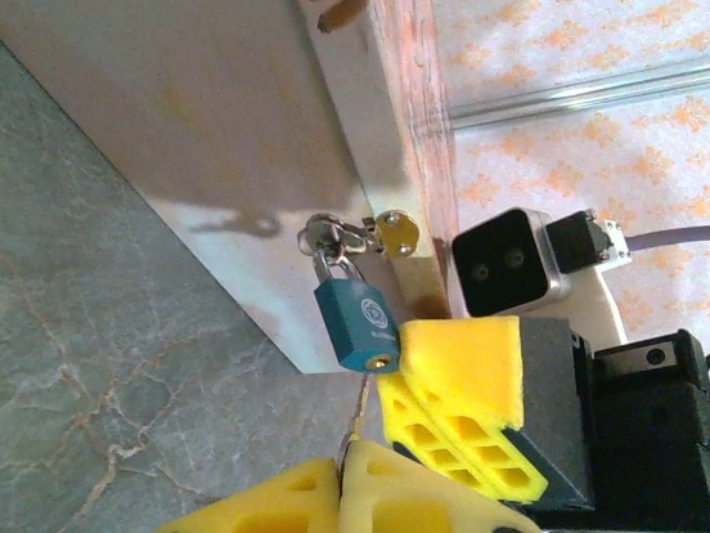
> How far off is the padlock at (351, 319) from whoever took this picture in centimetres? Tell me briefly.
Somewhere near 13.5 cm.
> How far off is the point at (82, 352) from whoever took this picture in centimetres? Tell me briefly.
Somewhere near 12.8 cm.
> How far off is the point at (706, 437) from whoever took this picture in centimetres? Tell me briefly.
Somewhere near 15.2 cm.
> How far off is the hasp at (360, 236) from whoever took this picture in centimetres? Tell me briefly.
Somewhere near 15.6 cm.
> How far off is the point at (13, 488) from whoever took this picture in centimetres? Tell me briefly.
Somewhere near 10.5 cm.
